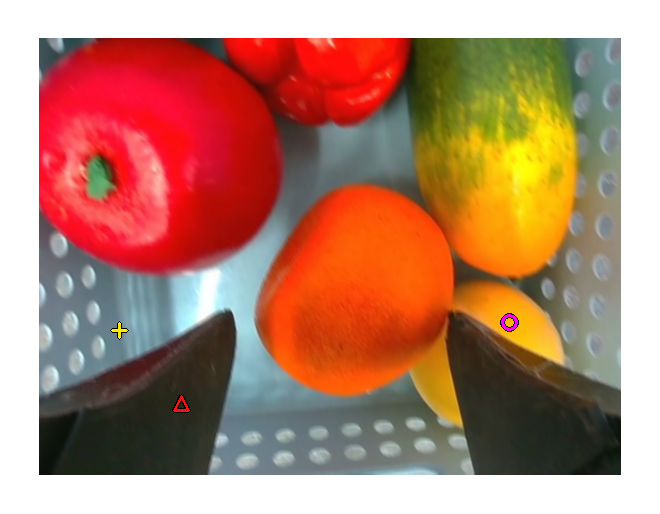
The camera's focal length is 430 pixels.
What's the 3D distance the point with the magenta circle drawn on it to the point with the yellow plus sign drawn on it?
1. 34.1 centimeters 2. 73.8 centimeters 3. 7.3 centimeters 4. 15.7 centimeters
4. 15.7 centimeters
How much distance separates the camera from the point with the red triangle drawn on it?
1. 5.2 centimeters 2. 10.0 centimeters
2. 10.0 centimeters
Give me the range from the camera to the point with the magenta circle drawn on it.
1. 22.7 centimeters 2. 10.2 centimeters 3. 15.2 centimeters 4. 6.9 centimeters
3. 15.2 centimeters
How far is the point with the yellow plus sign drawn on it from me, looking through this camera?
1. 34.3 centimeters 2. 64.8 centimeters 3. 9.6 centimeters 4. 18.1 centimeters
4. 18.1 centimeters
